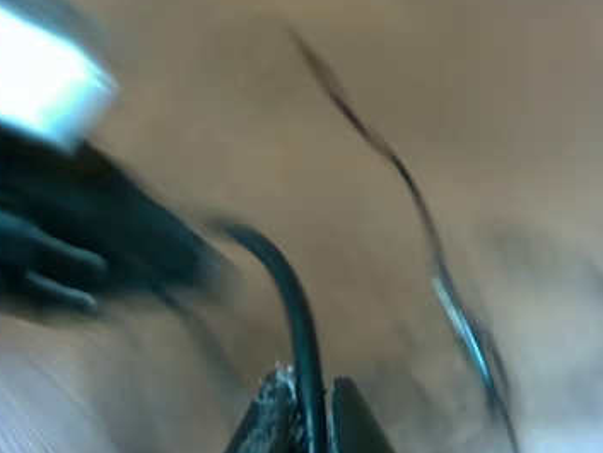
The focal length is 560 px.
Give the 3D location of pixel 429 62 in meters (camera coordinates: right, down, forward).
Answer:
(0.133, -0.170, 0.560)

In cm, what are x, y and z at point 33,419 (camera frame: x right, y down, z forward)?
(-30.5, 21.9, 65.3)

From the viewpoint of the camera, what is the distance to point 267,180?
0.61 meters

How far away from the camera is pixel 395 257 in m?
0.50

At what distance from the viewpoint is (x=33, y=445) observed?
63.7 cm

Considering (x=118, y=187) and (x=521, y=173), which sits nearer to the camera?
(x=118, y=187)

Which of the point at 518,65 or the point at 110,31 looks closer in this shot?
the point at 518,65

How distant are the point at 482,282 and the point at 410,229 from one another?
0.08m

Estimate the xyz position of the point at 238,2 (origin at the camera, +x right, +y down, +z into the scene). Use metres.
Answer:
(-0.087, -0.312, 0.761)

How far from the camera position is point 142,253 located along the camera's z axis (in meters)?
0.23

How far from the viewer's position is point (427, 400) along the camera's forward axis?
439mm

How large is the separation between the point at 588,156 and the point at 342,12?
34.2cm

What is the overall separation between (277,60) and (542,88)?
321mm

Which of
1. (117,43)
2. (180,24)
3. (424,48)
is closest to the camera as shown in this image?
(424,48)

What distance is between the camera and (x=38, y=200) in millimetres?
215

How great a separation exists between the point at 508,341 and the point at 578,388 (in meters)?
0.06

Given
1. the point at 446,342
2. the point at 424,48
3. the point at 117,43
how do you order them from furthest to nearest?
the point at 117,43, the point at 424,48, the point at 446,342

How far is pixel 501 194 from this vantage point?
1.544 ft

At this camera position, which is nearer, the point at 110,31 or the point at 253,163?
the point at 253,163

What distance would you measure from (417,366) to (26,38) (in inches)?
14.58

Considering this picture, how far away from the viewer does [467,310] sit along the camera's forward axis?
1.475ft

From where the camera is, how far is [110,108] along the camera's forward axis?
815mm

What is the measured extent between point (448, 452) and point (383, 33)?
43.0 cm
